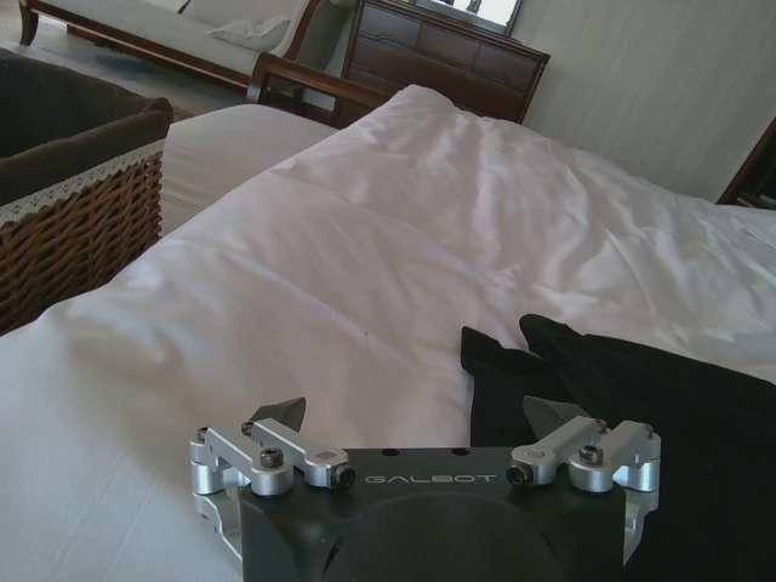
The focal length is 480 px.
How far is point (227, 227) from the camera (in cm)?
34.7
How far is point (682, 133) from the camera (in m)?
3.206
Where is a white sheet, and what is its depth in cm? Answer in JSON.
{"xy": [327, 285], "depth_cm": 34.4}
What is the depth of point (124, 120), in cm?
43.4
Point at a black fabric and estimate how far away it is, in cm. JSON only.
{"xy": [712, 412], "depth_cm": 35.4}
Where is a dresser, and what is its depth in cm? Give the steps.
Pixel: (405, 45)
Endpoints: (352, 32), (533, 93)
Span in the image = √((533 − 352)² + (93 − 32)²) = 191 px
Real span ≈ 113.1 cm
Depth = focal length × real span / span in the image = 480 × 113.1 / 191 = 284.2 cm
